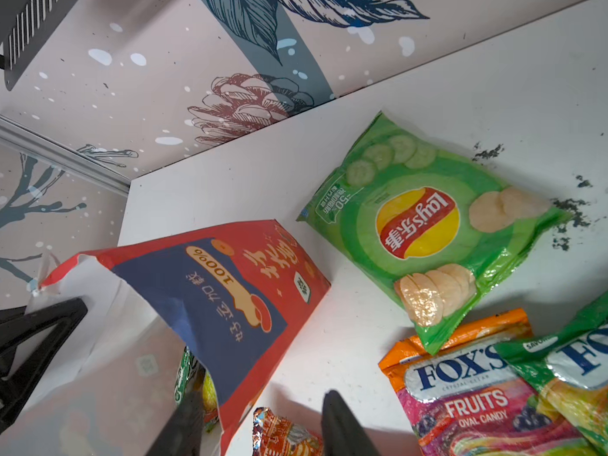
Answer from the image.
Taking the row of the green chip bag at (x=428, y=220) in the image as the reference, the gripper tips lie below it.
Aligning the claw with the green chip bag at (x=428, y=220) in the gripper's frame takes 17.2 cm right and 3.2 cm down.
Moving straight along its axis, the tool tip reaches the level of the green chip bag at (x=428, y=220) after 20.9 cm.
